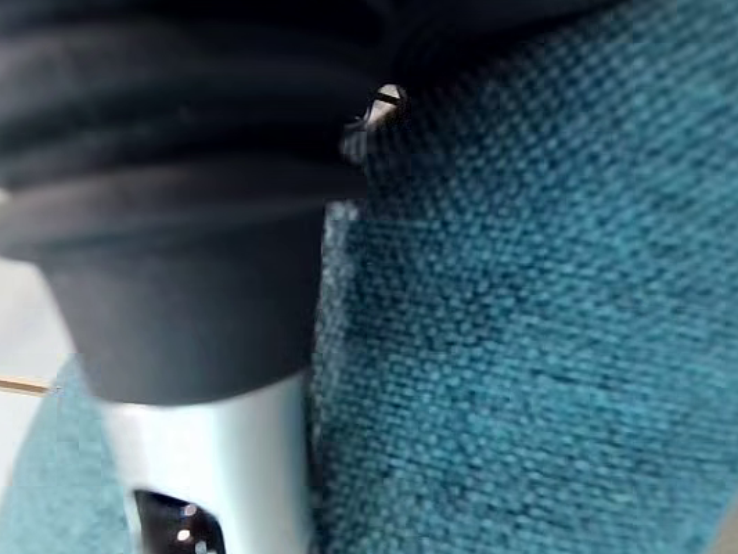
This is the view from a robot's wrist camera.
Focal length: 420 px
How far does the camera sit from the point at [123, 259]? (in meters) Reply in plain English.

The z-distance from the camera to the point at [123, 259] is 0.051 m.

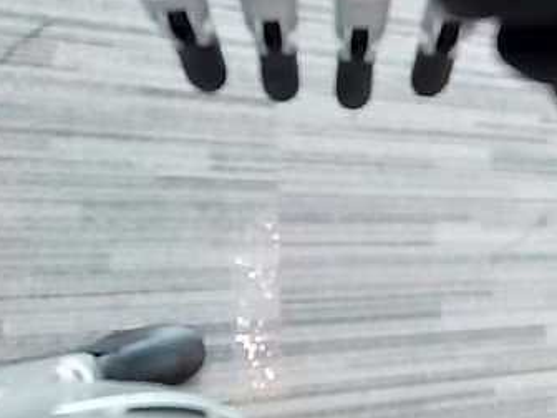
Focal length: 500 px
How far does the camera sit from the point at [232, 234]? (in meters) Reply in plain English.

The z-distance from the camera to the point at [232, 234] is 0.617 m.

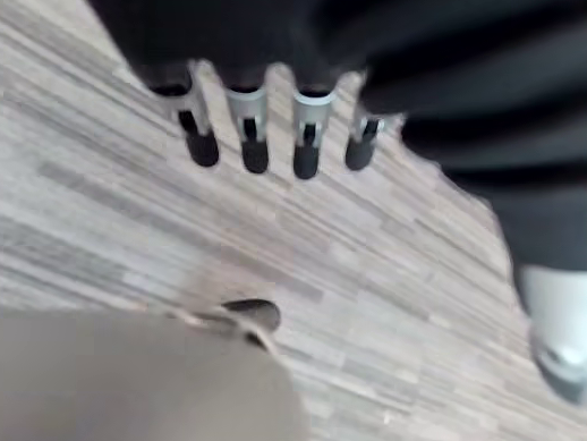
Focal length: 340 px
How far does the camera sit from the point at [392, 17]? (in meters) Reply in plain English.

The z-distance from the camera to the point at [392, 17] is 0.065 m.

